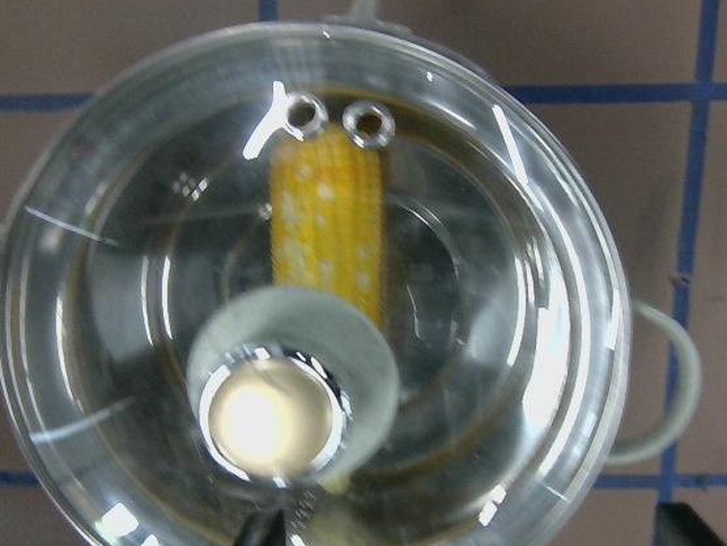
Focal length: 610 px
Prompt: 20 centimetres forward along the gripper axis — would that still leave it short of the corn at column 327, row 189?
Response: no

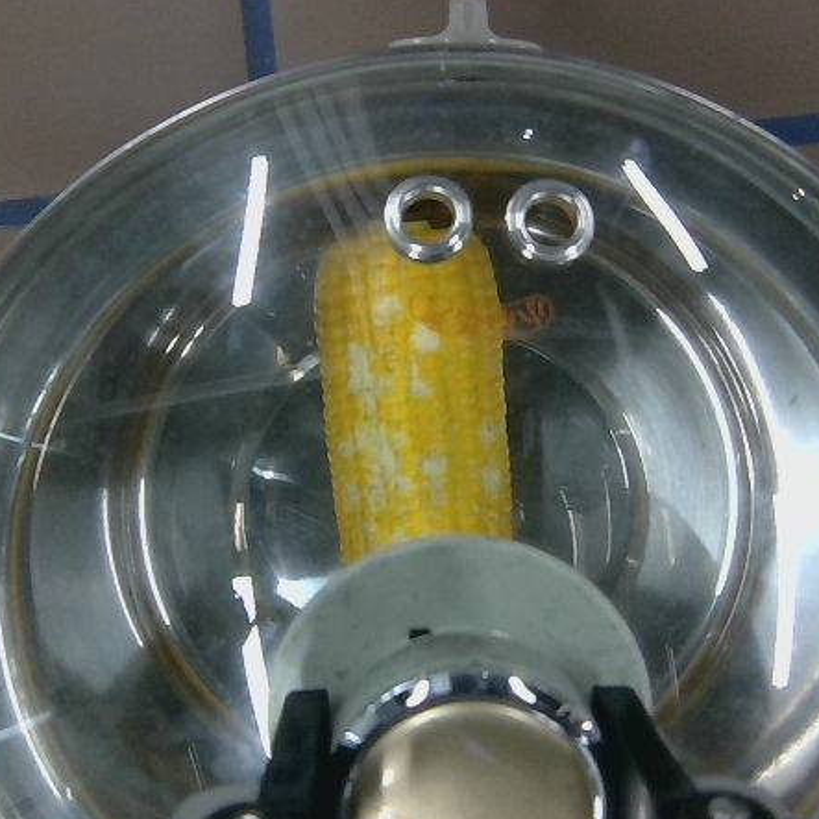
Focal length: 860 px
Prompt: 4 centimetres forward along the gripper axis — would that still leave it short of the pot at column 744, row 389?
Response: yes

